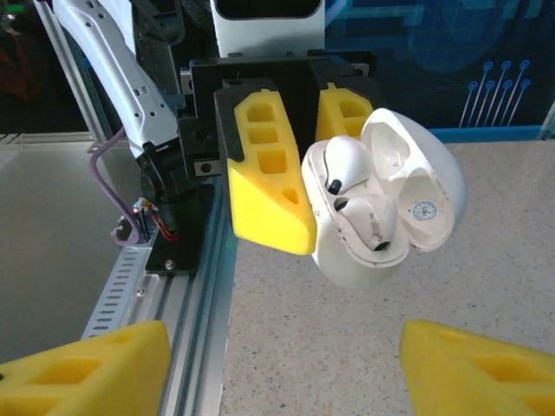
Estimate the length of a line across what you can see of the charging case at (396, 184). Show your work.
Actual size ≈ 4.3 cm
Edges: (318, 229), (451, 154)
Size in pixels = √((451 - 318)² + (229 - 154)²) = 153 px
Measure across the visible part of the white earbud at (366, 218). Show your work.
Actual size ≈ 1.3 cm
Edges: (366, 196), (366, 245)
Size in pixels = 245 - 196 = 49 px
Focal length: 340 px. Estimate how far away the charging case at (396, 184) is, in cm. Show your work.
Depth = focal length × actual size / size in pixels = 340 × 4.3 / 153 = 9.6 cm
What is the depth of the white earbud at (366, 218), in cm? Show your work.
Depth = focal length × actual size / size in pixels = 340 × 1.3 / 49 = 9.0 cm
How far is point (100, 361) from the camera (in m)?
0.068
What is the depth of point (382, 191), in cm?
10.2
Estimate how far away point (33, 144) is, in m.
0.763
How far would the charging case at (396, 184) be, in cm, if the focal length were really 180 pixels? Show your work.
Depth = focal length × actual size / size in pixels = 180 × 4.3 / 153 = 5.1 cm
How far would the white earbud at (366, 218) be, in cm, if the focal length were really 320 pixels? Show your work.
Depth = focal length × actual size / size in pixels = 320 × 1.3 / 49 = 8.5 cm
